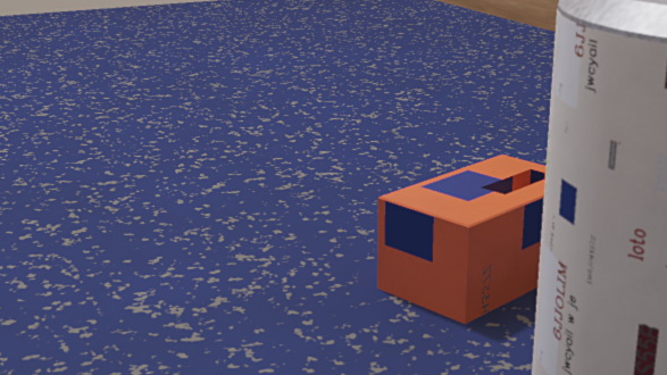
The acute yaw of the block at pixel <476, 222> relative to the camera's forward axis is 46 degrees.
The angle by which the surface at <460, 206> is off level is 0 degrees.
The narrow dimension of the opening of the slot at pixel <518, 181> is 10 mm.
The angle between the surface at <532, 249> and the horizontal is 90 degrees.
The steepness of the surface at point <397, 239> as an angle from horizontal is 90 degrees.
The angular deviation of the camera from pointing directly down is 71 degrees.
